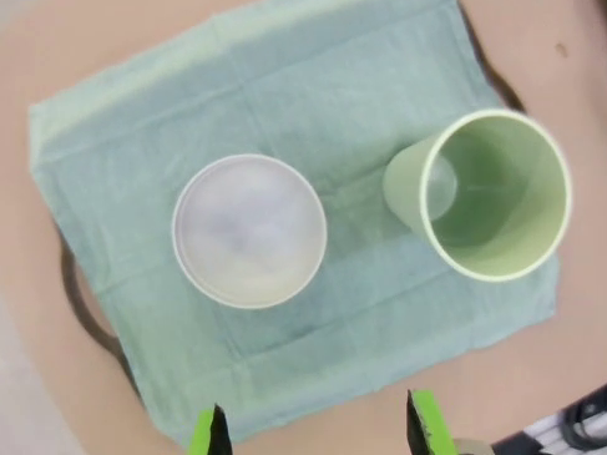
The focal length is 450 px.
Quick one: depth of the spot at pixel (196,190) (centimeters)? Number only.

35.2

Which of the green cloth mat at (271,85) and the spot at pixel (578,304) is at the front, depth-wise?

green cloth mat at (271,85)

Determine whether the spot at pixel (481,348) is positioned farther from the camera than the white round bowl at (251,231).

Yes

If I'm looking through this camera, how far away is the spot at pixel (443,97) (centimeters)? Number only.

36.2

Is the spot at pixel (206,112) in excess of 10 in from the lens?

Yes

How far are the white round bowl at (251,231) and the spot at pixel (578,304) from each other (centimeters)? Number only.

36.7

